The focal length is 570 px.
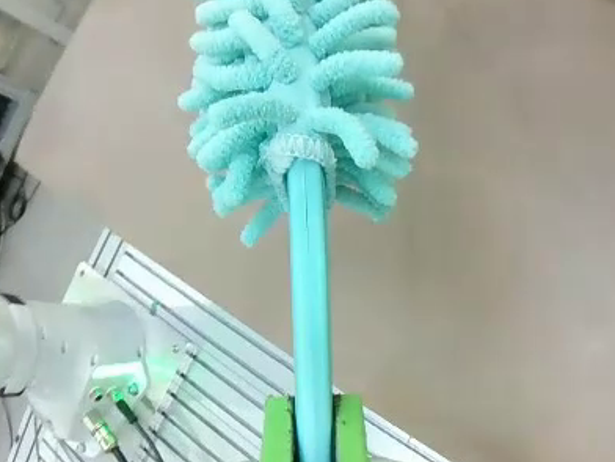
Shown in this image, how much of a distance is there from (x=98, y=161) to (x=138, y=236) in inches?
4.73

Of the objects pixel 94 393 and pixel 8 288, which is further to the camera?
pixel 8 288

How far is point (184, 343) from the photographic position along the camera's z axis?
690 mm

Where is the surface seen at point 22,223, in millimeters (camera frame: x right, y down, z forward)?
(-1056, -36, 1928)

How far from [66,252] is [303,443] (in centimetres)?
184.1

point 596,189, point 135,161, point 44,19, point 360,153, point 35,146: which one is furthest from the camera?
point 44,19

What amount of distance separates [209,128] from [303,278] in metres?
0.048

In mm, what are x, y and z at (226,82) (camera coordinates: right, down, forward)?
(-21, -40, 146)

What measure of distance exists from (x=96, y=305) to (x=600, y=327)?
576 mm

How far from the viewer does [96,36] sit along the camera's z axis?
2.222 feet

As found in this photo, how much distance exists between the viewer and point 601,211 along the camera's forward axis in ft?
1.298

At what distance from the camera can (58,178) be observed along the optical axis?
0.650m

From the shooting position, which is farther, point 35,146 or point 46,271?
point 46,271

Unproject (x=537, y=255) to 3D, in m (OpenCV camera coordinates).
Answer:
(0.176, 0.017, 0.411)

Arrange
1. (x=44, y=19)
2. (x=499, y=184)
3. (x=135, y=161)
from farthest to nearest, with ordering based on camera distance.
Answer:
(x=44, y=19) > (x=135, y=161) > (x=499, y=184)

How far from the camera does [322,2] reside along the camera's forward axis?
147 mm

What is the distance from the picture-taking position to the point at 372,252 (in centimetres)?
46.8

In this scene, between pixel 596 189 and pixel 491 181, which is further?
pixel 491 181

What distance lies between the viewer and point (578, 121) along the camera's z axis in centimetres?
41.5

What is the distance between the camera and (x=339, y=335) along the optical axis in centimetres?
46.6

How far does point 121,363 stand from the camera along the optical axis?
0.660 meters

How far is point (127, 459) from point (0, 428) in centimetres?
150.4

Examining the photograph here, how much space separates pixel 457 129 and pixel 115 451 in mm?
535
